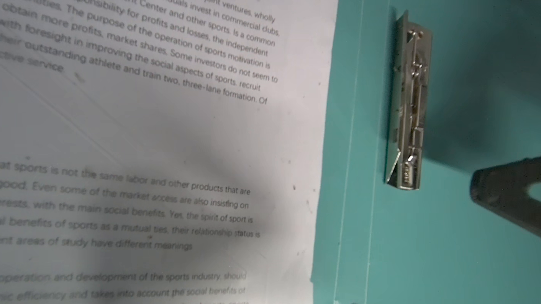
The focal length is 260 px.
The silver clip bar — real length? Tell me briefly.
9.6cm, roughly.
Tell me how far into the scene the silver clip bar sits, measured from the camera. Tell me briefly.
Roughly 15.6cm from the viewpoint.
